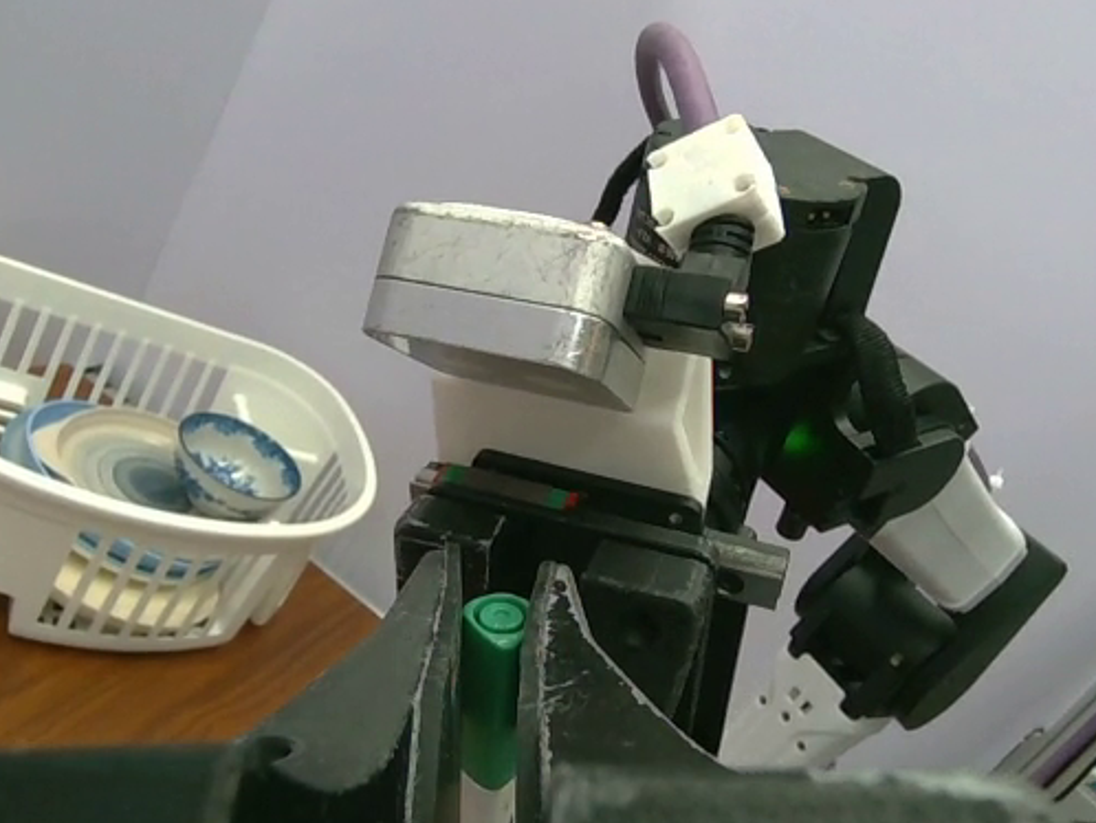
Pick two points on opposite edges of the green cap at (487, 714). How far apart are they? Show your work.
Real span: about 2.9 cm
Edge pixels: (482, 786), (496, 595)
Span in the image = sqrt((496 - 482)^2 + (786 - 595)^2) = 192 px
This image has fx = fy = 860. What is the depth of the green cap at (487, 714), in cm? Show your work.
Distance from the camera = focal length * real span / span in the image = 860 * 2.9 / 192 = 13.0 cm
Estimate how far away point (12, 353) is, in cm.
77.5
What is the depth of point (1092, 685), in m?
0.70
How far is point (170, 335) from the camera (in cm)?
83.5
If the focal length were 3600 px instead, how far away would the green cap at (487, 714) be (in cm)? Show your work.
Distance from the camera = focal length * real span / span in the image = 3600 * 2.9 / 192 = 54.4 cm
